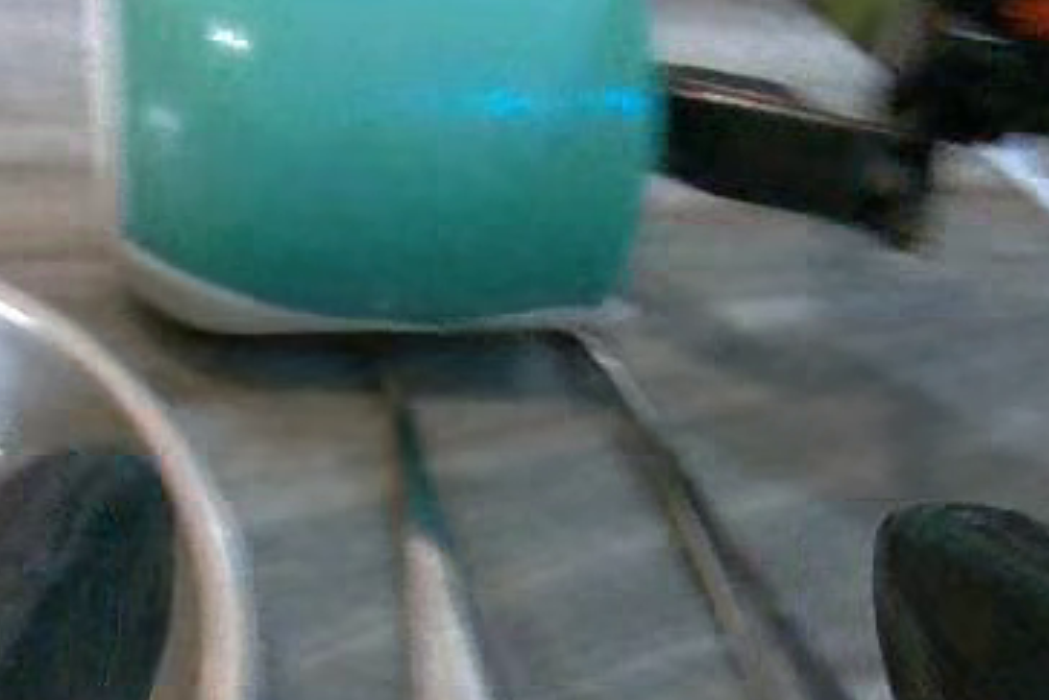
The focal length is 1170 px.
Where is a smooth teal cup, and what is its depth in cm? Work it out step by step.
Location: (384, 122)
Endpoints: (105, 120), (658, 120)
Apparent span = 658 - 105 = 553 px
Physical span ≈ 10.0 cm
Depth = focal length * physical span / apparent span = 1170 * 10.0 / 553 = 21.2 cm
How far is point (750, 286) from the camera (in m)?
0.325
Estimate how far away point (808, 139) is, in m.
0.234
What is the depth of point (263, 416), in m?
0.230
